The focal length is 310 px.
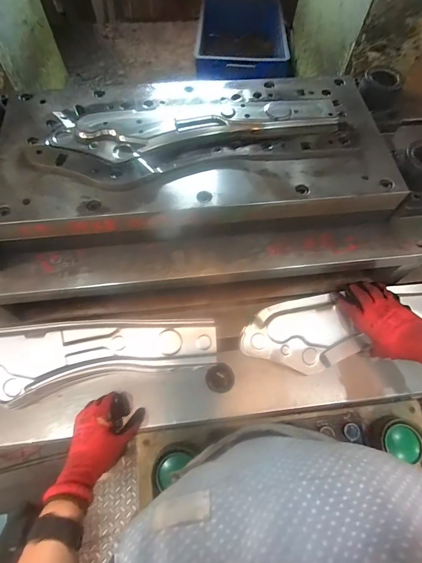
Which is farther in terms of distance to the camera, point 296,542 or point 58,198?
point 58,198

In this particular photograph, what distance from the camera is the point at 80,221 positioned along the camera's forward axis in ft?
1.49

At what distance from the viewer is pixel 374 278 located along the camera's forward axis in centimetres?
63.8

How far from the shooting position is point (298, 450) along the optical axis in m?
0.28

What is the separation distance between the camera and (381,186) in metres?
0.48

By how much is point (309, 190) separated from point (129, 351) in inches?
15.19

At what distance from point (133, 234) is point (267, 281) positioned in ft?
0.90

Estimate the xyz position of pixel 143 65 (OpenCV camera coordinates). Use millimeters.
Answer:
(-291, -932, 1353)

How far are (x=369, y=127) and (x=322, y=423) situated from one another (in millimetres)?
535

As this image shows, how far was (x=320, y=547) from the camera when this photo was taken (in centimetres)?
18.9

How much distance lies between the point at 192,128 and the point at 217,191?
0.387ft

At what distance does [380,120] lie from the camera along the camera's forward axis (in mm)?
604

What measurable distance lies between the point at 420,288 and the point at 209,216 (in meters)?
0.45

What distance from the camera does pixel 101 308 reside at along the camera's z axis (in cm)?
58.3

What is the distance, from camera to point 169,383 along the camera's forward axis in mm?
548

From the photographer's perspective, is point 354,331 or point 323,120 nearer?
point 323,120

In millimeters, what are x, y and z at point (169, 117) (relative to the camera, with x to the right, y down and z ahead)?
(-66, -261, 499)

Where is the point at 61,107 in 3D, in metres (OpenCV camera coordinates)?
(-0.251, -0.293, 0.526)

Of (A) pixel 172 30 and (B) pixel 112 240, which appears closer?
(B) pixel 112 240

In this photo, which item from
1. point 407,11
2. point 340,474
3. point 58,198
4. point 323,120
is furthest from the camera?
point 407,11

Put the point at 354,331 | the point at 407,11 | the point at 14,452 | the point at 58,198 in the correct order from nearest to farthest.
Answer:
the point at 58,198, the point at 354,331, the point at 407,11, the point at 14,452

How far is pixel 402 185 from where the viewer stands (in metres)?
0.48

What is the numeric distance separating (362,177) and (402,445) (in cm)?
52.1
